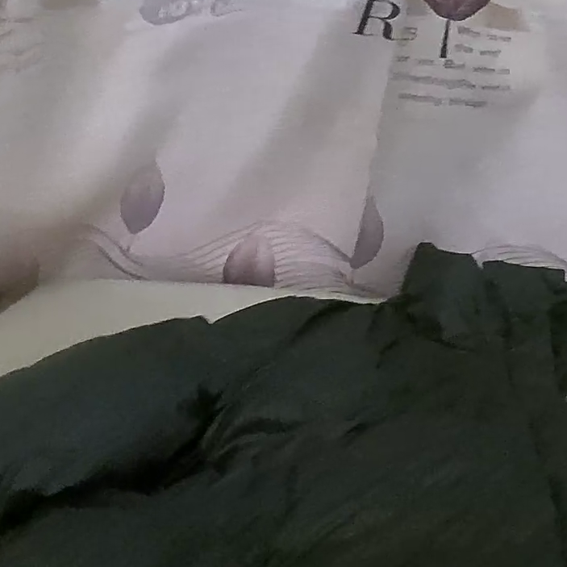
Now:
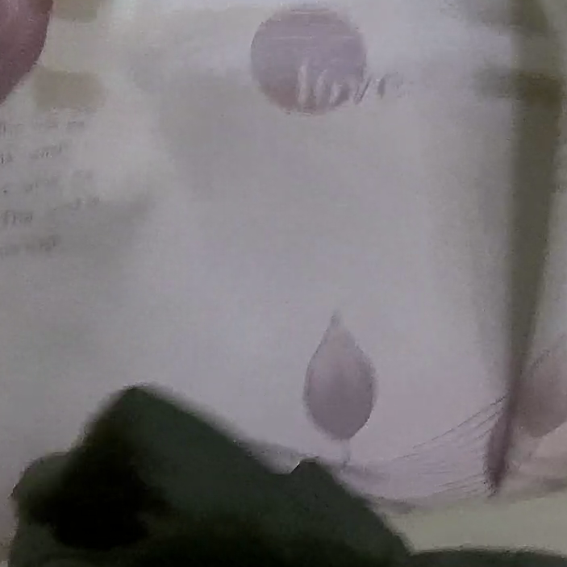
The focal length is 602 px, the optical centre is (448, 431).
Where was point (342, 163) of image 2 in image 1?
out of view
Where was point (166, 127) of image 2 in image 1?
[553, 53]
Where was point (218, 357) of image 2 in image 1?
[557, 200]
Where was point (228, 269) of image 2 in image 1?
out of view
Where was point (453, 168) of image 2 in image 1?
out of view
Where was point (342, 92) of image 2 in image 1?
out of view
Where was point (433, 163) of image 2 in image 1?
out of view
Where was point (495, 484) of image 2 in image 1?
out of view
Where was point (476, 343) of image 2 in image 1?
out of view
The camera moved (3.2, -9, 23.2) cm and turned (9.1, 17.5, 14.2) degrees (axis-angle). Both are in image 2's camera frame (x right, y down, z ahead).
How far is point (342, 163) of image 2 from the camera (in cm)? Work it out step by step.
Match in image 1: out of view, so can't triangulate
Estimated depth: about 35.8 cm
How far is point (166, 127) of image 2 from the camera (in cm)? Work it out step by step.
Match in image 1: (553, 53)
Lens distortion: too large to triangulate
Estimated depth: about 29.6 cm
